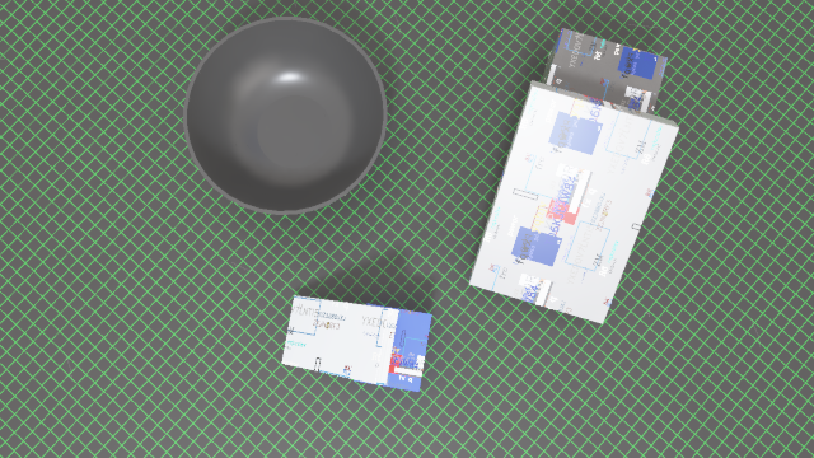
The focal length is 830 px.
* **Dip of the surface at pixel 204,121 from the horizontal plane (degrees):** 63°
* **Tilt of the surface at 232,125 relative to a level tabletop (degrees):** 39°
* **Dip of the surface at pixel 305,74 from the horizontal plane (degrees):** 37°
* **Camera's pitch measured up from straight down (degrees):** 8°
